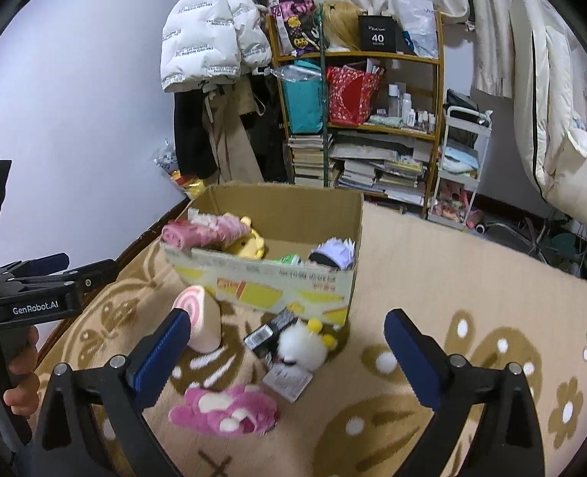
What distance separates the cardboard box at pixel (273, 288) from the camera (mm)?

263

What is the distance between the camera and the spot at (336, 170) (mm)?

1102

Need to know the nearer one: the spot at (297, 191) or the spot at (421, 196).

spot at (297, 191)

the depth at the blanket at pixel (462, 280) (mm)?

311

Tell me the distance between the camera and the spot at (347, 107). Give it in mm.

864

